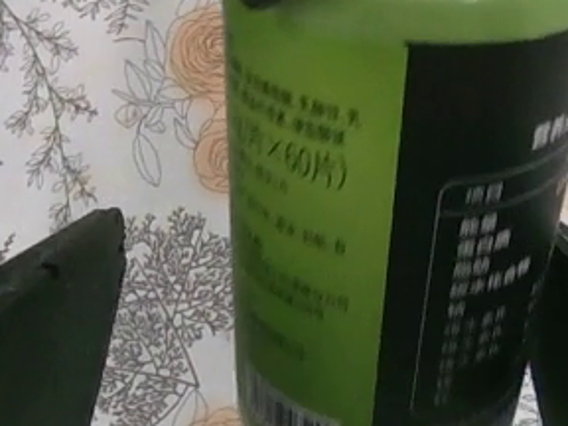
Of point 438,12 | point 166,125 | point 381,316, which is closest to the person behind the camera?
point 438,12

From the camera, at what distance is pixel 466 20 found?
7.7 cm

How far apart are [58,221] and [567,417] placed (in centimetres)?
21.2

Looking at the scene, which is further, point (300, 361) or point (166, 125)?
point (166, 125)

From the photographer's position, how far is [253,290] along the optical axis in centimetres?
11.0

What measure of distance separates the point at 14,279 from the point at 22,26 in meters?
0.217

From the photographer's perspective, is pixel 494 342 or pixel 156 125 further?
pixel 156 125

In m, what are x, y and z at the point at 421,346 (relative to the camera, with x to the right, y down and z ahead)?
(0.018, 0.017, 0.103)

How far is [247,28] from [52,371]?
59mm

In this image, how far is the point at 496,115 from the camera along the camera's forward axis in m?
0.084

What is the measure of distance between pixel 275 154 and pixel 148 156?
0.198 metres

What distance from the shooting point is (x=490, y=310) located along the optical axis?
10.2 cm

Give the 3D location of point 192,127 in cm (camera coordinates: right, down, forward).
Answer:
(-3.3, -3.2, 28.5)

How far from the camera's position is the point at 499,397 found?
0.114 m

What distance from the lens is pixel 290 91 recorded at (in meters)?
0.087

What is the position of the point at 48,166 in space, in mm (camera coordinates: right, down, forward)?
(-87, -18, 290)

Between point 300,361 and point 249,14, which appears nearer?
point 249,14

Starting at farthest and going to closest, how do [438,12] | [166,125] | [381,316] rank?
[166,125], [381,316], [438,12]

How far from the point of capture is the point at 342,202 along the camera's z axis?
0.092m

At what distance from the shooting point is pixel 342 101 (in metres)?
0.084

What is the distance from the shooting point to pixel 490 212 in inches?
3.61

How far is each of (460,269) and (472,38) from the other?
3.1 cm

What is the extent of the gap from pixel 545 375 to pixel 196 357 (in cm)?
16.4
